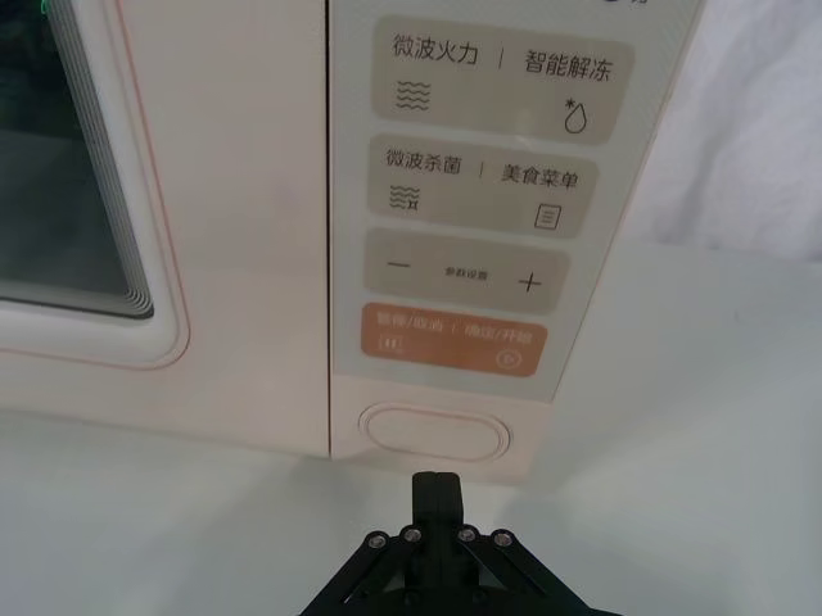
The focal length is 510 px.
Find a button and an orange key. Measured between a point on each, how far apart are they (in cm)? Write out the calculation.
Button: pixel (434, 434), depth: about 19.5 cm
Orange key: pixel (454, 343), depth: about 16.6 cm
Difference in the image plane: about 3.7 cm
Depth difference = 19.5 - 16.6 = 2.9 cm
Distance = sqrt(difference in the image plane^2 + depth difference^2) = sqrt(3.7^2 + 2.9^2) = 4.7 cm
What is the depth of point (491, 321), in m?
0.159
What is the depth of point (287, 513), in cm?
20.7
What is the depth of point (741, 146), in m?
0.454
